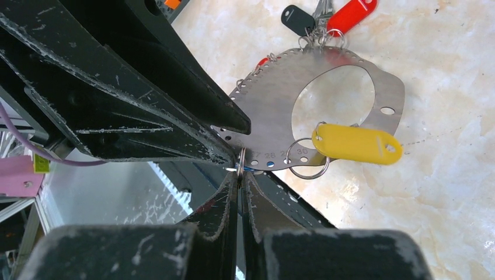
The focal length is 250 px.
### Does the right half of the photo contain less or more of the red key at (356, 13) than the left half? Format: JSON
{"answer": "more"}

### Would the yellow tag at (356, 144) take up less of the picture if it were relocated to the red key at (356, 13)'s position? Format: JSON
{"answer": "yes"}

